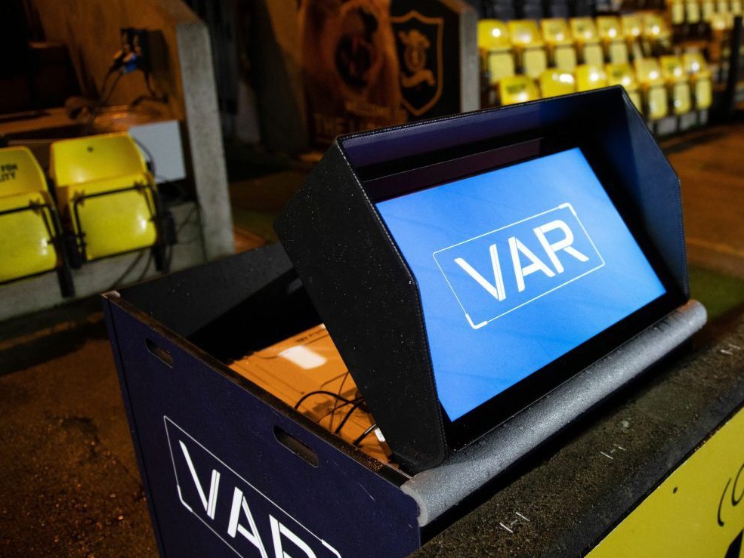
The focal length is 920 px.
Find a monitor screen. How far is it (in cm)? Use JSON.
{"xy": [516, 271], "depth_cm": 141.5}
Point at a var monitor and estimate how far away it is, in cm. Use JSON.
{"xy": [487, 261], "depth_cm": 138.4}
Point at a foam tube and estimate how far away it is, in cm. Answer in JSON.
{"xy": [546, 414], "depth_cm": 131.1}
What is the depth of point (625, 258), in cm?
158.6
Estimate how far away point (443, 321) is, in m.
1.296
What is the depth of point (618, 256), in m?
1.580
